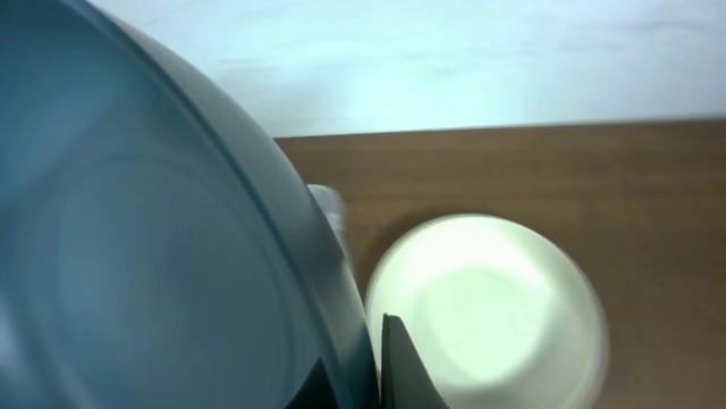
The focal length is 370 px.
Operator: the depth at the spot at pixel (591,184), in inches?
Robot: 16.8 inches
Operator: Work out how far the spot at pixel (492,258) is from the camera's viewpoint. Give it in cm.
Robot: 39.6 centimeters
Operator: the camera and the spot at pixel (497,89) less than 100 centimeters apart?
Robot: Yep
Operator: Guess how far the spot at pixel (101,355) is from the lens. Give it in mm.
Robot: 153 millimeters
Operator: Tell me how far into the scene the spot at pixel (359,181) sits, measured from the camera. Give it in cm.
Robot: 50.3 centimeters
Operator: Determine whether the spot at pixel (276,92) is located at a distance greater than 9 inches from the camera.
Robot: Yep
